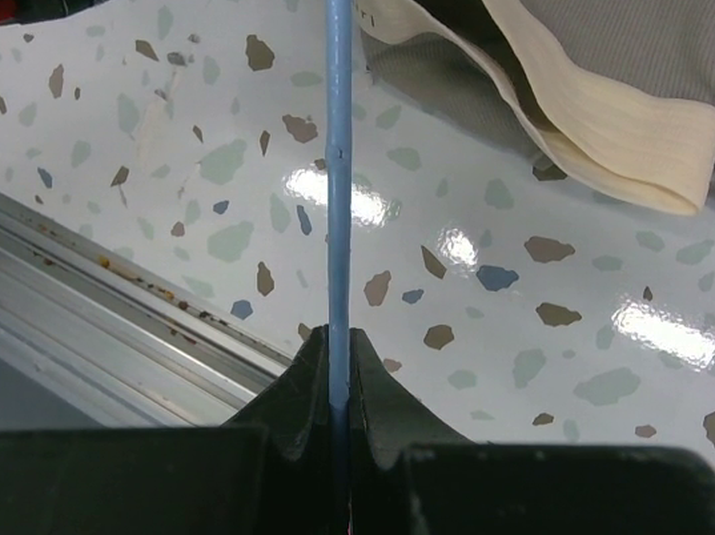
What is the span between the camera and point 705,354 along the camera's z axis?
224 mm

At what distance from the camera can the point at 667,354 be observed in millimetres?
229

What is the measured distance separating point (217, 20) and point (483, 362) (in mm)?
222

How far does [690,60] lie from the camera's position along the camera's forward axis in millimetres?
184

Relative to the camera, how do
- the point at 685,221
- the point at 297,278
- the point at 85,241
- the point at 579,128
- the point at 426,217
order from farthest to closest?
the point at 85,241, the point at 297,278, the point at 426,217, the point at 685,221, the point at 579,128

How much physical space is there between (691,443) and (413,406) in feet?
0.682

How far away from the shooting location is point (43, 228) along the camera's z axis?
1.161 feet

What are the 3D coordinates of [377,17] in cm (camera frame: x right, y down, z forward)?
(0.8, -9.6, 20.2)

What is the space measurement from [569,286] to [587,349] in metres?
0.031

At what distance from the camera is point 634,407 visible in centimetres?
23.9

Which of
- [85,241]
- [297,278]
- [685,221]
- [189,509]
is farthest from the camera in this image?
[85,241]

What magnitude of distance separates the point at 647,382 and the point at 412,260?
0.394ft

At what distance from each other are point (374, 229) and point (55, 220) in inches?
8.95

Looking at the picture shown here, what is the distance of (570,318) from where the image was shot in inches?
9.48

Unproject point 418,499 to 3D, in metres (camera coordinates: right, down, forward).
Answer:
(0.004, 0.015, 0.033)

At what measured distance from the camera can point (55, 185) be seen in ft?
1.115

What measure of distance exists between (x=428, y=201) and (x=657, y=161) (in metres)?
0.097

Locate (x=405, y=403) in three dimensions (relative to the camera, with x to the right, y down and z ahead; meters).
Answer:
(0.008, 0.024, 0.091)

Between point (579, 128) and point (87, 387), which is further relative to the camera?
point (87, 387)

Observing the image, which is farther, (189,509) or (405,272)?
(405,272)

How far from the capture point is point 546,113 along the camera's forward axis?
0.625ft

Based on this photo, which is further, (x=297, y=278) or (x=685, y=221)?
(x=297, y=278)

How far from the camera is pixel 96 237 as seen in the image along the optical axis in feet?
1.104
